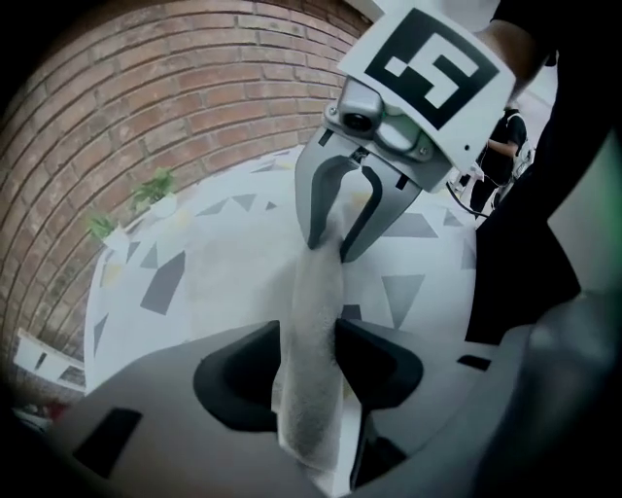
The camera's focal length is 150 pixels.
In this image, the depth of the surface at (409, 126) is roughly 64 mm.
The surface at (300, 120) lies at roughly 439 mm from the camera.
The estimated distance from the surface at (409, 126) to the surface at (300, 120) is 559 mm.
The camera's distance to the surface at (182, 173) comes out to 298 mm.
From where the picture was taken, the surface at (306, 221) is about 142 mm away.
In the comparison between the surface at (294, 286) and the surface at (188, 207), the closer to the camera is the surface at (294, 286).
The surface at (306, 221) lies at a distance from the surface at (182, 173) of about 415 mm.
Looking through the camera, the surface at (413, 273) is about 147 mm away.
